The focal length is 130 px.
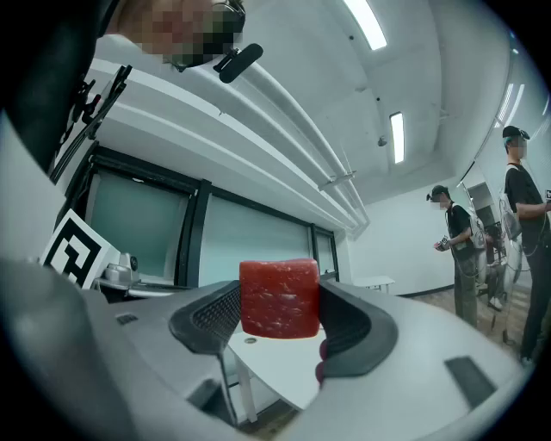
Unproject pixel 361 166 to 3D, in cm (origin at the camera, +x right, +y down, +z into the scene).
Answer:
(213.7, -135.2, 286.1)

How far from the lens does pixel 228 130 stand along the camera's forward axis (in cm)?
78.7

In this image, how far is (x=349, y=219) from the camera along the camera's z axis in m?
2.730

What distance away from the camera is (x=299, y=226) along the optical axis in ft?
6.334

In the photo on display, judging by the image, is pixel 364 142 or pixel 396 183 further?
pixel 396 183

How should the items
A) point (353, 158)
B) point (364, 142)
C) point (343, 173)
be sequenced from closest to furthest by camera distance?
point (343, 173)
point (364, 142)
point (353, 158)

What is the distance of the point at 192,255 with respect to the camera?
74.6cm

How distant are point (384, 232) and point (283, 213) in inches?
115.06

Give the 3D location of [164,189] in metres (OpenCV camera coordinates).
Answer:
(-0.808, -0.220, 0.755)

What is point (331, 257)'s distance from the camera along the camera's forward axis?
8.502 ft

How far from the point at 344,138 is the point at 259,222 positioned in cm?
238.1

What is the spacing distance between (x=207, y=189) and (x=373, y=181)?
13.415ft

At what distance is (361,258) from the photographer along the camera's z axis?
3.072m

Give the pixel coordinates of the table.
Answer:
(283, 366)

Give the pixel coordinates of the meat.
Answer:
[278,298]

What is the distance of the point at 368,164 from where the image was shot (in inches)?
108.27

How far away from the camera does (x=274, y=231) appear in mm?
1516

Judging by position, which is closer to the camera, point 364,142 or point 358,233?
point 364,142

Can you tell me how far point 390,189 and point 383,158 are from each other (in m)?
0.892
